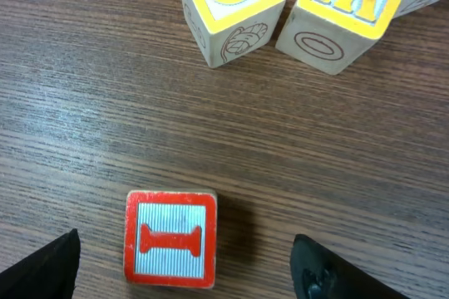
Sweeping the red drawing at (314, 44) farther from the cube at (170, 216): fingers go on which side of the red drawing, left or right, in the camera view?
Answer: left
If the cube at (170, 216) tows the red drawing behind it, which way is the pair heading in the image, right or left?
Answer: left
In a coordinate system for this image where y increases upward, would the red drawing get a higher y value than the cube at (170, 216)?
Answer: yes
